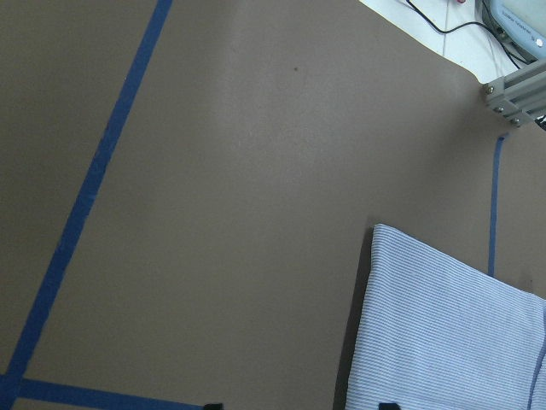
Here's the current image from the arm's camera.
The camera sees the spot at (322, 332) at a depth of 31 cm.
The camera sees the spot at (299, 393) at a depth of 29 cm.
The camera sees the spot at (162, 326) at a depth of 26 cm.
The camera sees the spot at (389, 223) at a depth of 37 cm.
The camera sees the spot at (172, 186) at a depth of 28 cm.
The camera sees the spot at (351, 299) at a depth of 33 cm.
